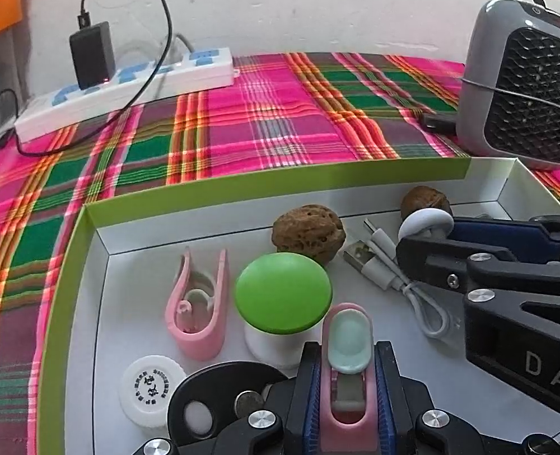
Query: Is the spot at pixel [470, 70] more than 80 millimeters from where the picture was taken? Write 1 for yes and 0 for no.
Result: 1
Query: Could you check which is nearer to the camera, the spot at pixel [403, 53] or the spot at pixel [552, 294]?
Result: the spot at pixel [552, 294]
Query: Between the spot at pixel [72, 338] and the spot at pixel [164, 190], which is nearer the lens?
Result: the spot at pixel [72, 338]
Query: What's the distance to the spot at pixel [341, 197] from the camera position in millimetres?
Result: 170 millimeters
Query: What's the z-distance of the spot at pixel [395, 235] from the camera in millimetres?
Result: 169 millimeters
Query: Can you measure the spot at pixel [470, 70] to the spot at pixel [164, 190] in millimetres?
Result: 210 millimeters
